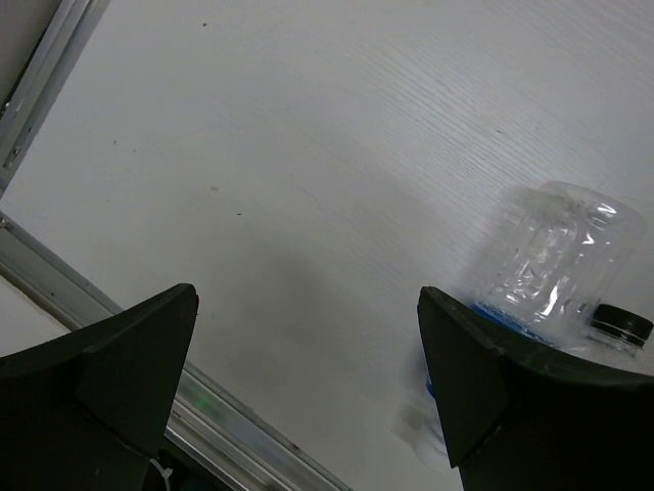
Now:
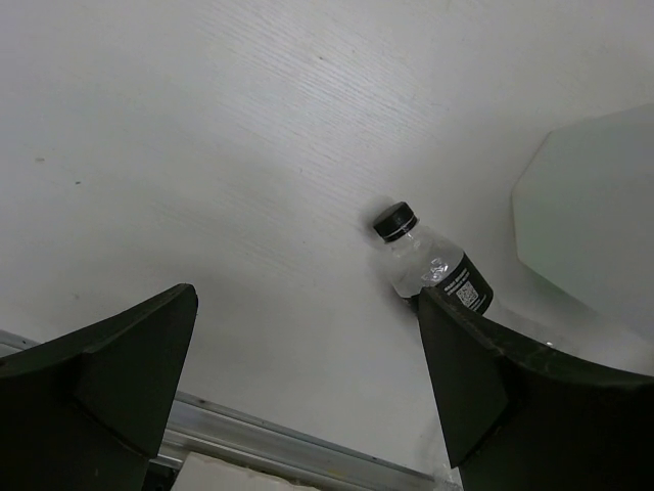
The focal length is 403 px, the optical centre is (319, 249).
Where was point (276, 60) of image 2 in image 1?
[450, 128]
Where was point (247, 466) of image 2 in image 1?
out of view
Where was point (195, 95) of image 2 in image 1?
[362, 152]
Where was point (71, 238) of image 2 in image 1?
[221, 262]
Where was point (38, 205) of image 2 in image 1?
[203, 227]
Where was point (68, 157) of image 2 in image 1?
[238, 190]
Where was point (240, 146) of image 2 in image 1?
[394, 207]
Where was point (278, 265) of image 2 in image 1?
[405, 333]
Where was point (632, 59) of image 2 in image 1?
out of view
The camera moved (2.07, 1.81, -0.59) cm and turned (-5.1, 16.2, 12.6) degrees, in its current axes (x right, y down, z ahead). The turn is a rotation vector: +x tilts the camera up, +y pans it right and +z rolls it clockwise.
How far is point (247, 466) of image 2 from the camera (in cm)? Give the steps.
Match in image 1: out of view, so can't triangulate
Depth by eye ≈ 36.8 cm
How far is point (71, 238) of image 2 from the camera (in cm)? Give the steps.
Match in image 1: (221, 262)
Lens distortion: small
Corrected for the turn = (221, 262) rotated by (5.1, -16.2, -12.6) degrees = (91, 263)
Parallax in y = 263 − 238 = 25 px
Pixels from centre = 263 − 249 = 14 px
Depth = (focal length × move down − pixels from centre × move ahead) / parallax = (403 × 1.81 − 14 × (-0.59)) / 25 = (729.43 − (-8.26)) / 25 = 737.69 / 25 = 29.5 cm
